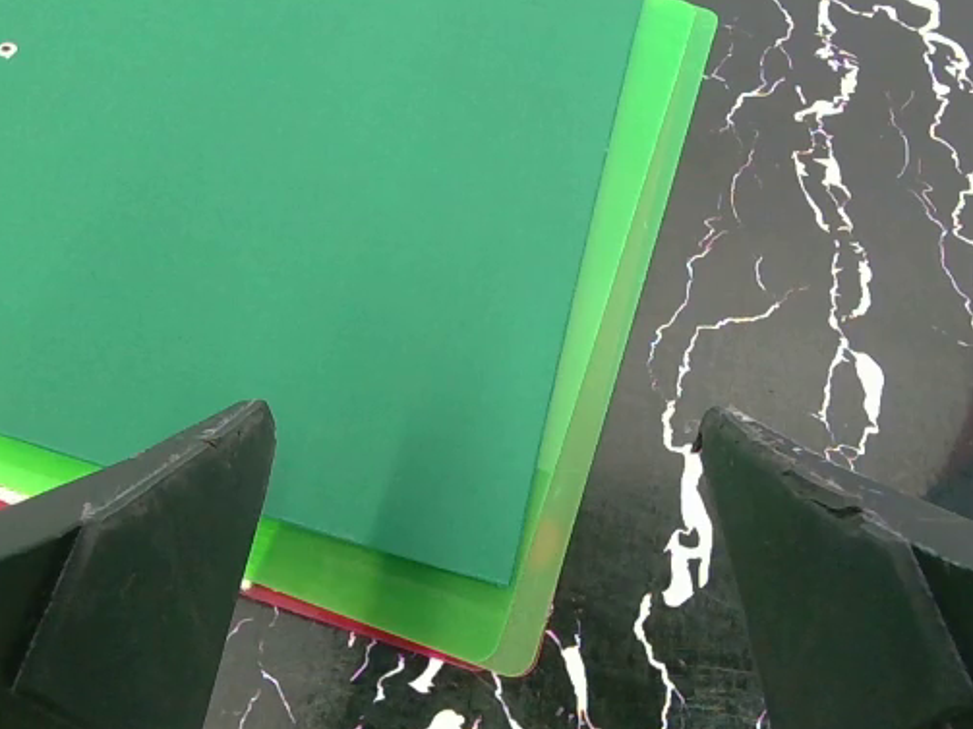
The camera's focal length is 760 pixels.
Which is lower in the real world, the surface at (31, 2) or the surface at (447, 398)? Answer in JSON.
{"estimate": "surface at (447, 398)"}
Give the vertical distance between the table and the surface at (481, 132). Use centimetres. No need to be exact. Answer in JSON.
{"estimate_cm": 2}
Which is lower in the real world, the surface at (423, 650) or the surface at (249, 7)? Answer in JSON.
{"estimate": "surface at (423, 650)"}
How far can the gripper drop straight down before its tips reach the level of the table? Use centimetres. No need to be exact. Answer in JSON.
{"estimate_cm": 9}
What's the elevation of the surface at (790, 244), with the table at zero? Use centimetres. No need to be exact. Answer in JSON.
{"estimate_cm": 0}
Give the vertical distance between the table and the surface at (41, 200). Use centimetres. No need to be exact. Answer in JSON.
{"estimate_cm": 5}
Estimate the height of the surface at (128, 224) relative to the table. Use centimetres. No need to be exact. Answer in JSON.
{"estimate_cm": 4}
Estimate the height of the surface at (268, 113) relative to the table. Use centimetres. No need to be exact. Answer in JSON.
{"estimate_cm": 4}
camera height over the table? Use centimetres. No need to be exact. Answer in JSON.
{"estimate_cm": 23}
